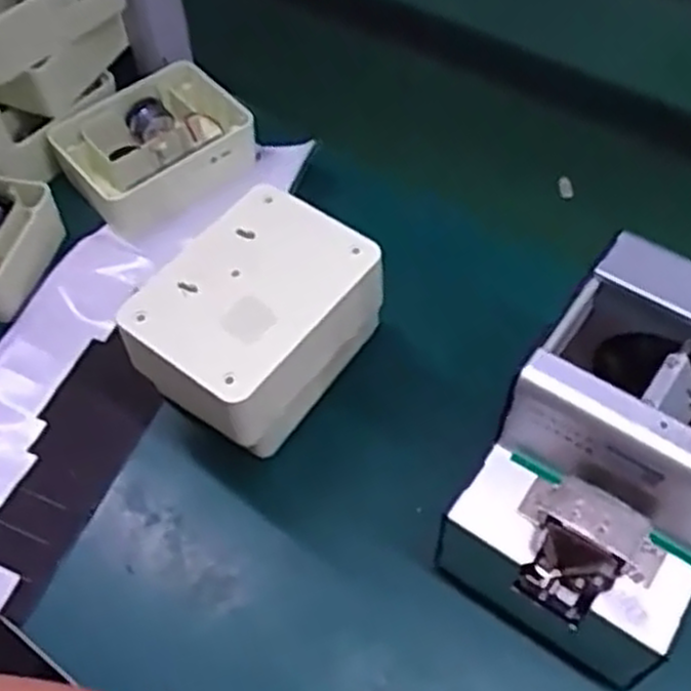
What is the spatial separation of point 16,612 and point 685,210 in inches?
26.71

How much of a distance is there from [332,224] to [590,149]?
439 millimetres

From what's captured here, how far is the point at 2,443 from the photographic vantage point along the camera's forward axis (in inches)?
21.27

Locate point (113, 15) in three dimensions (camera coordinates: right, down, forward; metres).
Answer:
(-0.189, -0.268, 0.653)

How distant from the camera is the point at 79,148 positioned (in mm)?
660

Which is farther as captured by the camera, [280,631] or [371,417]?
[371,417]

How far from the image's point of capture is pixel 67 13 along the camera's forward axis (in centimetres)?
62.0

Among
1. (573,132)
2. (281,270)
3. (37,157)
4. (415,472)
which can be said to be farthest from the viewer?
(573,132)

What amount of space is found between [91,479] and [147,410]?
0.062 metres

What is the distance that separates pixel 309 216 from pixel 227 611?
9.67 inches

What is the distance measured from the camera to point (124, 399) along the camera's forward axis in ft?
1.879

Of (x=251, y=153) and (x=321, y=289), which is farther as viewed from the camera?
(x=251, y=153)

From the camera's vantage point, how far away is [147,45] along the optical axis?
0.709m

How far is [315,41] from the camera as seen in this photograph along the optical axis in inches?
33.28

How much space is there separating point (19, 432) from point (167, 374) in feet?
0.492

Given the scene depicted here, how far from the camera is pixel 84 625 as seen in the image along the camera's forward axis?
18.87 inches

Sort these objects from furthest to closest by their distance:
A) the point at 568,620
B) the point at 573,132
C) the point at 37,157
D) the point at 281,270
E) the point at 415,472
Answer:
the point at 573,132, the point at 37,157, the point at 415,472, the point at 281,270, the point at 568,620

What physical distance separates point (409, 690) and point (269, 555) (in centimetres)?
11.6

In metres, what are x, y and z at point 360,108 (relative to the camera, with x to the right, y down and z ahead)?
(0.017, -0.266, 0.906)

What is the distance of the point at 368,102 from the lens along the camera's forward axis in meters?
0.897

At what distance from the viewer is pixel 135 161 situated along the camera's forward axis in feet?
2.153

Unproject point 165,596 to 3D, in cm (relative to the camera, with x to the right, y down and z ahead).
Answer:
(-11.0, 15.3, 49.5)
